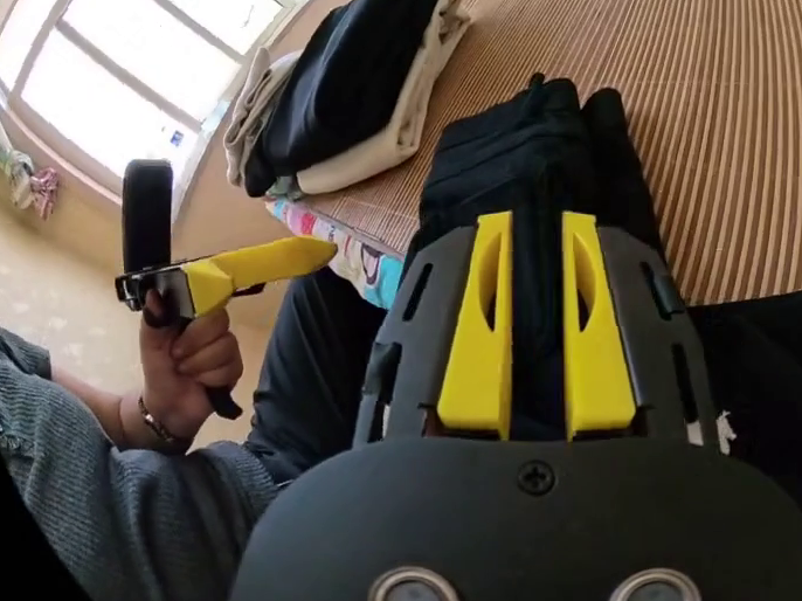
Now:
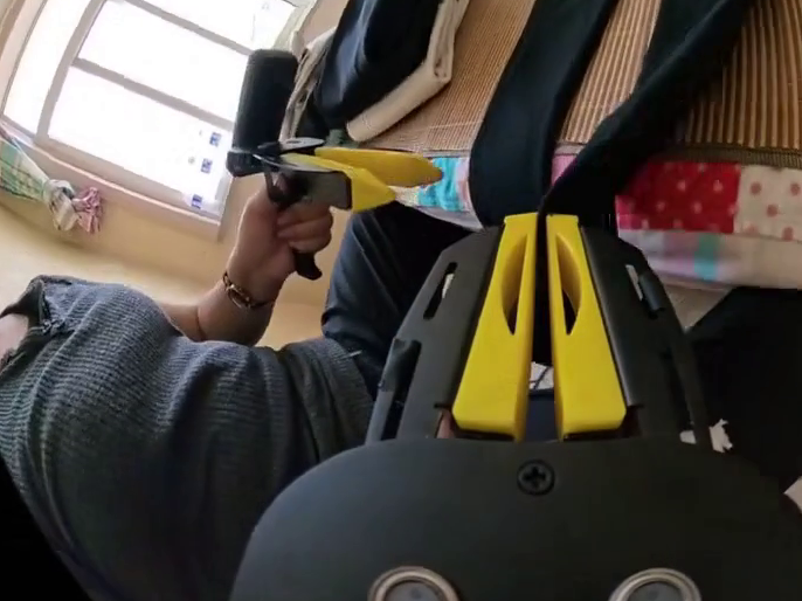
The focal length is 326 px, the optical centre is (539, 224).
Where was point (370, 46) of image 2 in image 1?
[321, 100]
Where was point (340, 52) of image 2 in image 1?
[298, 88]
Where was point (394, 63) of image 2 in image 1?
[352, 118]
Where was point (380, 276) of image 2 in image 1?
[319, 364]
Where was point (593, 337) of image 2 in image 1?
moved
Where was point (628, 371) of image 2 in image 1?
on the gripper
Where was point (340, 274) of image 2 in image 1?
[275, 355]
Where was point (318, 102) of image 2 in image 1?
[266, 145]
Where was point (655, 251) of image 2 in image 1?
hidden
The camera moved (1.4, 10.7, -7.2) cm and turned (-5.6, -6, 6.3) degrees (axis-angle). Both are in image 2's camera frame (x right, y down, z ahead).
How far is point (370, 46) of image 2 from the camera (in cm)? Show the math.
In image 1: (321, 100)
Lens distortion: too large to triangulate
Estimated depth ≈ 39.3 cm
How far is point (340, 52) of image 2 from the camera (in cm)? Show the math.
In image 1: (298, 88)
Lens distortion: too large to triangulate
Estimated depth ≈ 49.3 cm
